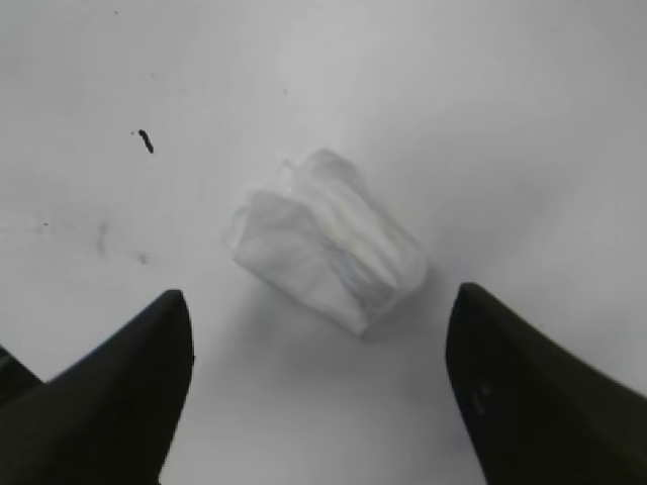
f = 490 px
A grasp on the white waste paper wad requires a jaw opening of about 6.4 cm.
The white waste paper wad lies at roughly 17.4 cm from the camera.
